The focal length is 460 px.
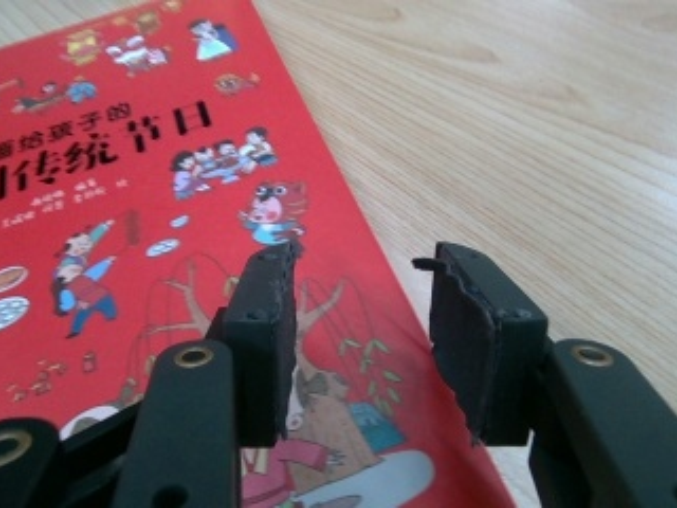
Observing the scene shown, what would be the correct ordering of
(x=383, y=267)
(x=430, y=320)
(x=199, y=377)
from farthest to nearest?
(x=383, y=267) > (x=430, y=320) > (x=199, y=377)

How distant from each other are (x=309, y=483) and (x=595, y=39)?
195 mm

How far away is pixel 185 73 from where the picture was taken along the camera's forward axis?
0.593ft

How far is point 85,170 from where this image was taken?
0.16 meters

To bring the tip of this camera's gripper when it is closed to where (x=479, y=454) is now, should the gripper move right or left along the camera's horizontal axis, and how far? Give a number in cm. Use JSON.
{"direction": "right", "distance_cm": 2.5}

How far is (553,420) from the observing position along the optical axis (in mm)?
64

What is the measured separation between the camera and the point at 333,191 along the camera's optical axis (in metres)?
0.14

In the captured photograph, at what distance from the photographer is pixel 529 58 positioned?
184mm

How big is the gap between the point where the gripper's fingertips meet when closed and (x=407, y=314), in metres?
0.02

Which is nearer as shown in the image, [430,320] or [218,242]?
[430,320]

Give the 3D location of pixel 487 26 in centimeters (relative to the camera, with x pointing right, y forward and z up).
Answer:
(6.3, 19.6, 9.7)

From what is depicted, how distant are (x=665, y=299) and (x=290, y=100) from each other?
133 mm

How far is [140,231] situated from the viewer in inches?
5.55

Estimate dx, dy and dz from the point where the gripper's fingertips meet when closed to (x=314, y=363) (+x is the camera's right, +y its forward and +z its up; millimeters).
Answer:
(-12, 3, -21)

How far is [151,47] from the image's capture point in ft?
0.63

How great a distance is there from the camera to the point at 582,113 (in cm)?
16.6

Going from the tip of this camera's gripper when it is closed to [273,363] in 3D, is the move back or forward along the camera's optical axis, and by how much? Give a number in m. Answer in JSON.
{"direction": "back", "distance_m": 0.043}

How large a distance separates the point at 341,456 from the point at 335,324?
3.2 centimetres

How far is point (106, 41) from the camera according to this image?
198 mm

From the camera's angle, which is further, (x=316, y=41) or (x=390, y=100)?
(x=316, y=41)

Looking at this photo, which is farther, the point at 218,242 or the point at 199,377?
the point at 218,242

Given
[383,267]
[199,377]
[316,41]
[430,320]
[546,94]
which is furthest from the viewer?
[316,41]

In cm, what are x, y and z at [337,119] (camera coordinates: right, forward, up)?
(-0.1, 17.5, 5.1)

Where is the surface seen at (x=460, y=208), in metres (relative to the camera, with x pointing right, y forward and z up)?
(0.039, 0.149, 0.015)

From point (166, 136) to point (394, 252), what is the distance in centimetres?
9.1

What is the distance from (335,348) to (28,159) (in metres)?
0.13

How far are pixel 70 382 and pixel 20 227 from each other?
6.1 centimetres
